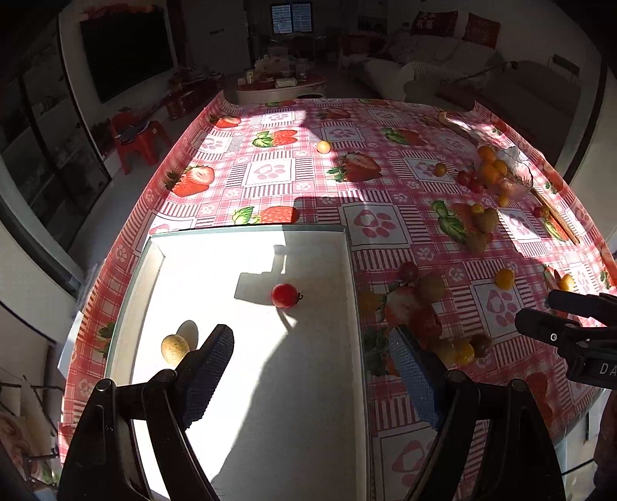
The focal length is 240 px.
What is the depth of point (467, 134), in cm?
42.0
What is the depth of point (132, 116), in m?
1.336
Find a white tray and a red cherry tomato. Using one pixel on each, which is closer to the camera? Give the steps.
White tray: at (284, 425), depth ~ 14.3 cm
Red cherry tomato: at (284, 296), depth ~ 18.9 cm
Compare the depths: 14.3 < 18.9
Closer: white tray
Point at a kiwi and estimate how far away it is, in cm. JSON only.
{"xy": [485, 221], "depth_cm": 23.6}
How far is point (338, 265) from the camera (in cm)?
22.3
